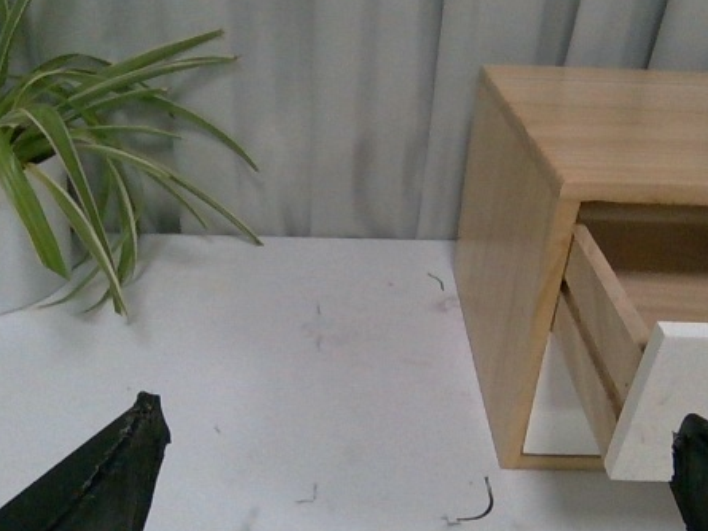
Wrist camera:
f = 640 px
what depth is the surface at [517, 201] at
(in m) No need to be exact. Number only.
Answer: 0.40
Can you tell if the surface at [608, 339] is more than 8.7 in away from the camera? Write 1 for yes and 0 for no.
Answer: 1
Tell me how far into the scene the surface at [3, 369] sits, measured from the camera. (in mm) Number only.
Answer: 498
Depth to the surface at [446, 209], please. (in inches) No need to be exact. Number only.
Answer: 27
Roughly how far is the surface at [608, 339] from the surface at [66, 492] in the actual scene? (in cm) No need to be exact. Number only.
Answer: 25
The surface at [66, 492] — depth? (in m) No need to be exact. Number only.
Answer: 0.08
